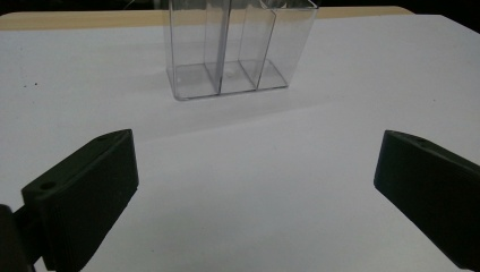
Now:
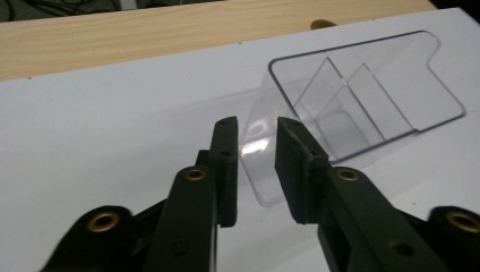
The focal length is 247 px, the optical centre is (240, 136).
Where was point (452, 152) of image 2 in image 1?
[455, 81]
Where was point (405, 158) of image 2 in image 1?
[420, 81]
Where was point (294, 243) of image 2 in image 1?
[351, 109]
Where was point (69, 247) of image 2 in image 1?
on the gripper
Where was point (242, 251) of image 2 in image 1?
[317, 109]
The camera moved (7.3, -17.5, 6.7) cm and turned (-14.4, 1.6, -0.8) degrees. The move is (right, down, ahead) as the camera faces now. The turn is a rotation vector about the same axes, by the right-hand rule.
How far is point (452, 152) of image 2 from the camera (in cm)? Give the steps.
Same point in image 1: (455, 81)
Lens distortion: small
With the camera's turn undone = (455, 81) rotated by (14.4, -1.6, 0.8) degrees = (463, 16)
Shift in y = 16 - 152 = -136 px
Pixels from centre = 16 - 136 = -120 px
Depth = (focal length * move down - pixels from centre * move ahead) / shift = (247 * (-17.5) - (-120) * 6.7) / (-136) = (-4322.5 - (-804)) / (-136) = -3518.5 / (-136) = 25.9 cm
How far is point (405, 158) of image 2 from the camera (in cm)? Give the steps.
Same point in image 1: (420, 81)
Lens distortion: small
With the camera's turn undone = (420, 81) rotated by (14.4, -1.6, 0.8) degrees = (427, 15)
Shift in y = 15 - 158 = -143 px
Pixels from centre = 15 - 136 = -121 px
Depth = (focal length * move down - pixels from centre * move ahead) / shift = (247 * (-17.5) - (-121) * 6.7) / (-143) = (-4322.5 - (-810.7)) / (-143) = -3511.8 / (-143) = 24.6 cm
